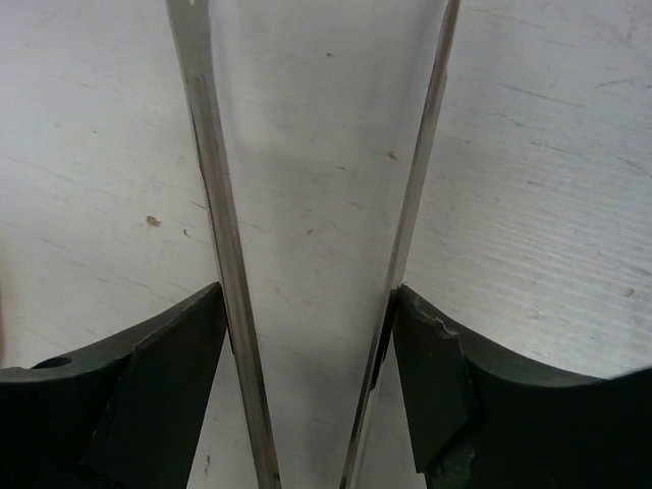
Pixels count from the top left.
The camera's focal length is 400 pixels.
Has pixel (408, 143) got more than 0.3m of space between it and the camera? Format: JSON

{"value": false}

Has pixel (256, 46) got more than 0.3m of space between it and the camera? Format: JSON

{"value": false}

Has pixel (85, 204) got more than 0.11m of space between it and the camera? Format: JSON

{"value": true}

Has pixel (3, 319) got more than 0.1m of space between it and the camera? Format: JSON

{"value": true}

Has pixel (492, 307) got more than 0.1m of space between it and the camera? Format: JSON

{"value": true}

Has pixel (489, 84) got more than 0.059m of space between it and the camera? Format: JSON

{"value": true}

